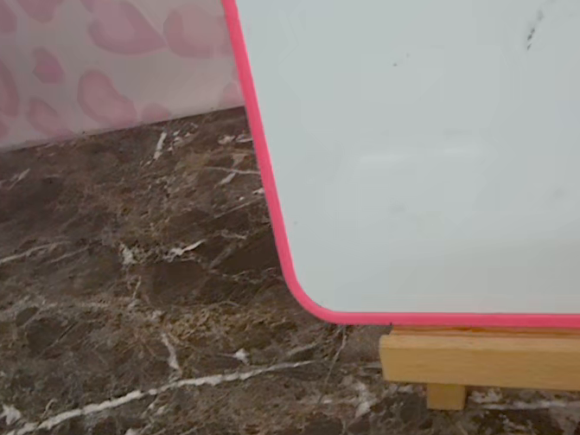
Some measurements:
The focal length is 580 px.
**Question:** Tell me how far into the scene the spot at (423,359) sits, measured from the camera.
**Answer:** ~23.5 cm.

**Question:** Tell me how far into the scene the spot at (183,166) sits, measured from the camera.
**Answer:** ~53.6 cm.

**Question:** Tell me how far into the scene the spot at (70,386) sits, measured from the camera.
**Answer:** ~39.7 cm.

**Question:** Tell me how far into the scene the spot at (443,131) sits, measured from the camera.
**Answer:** ~22.2 cm.

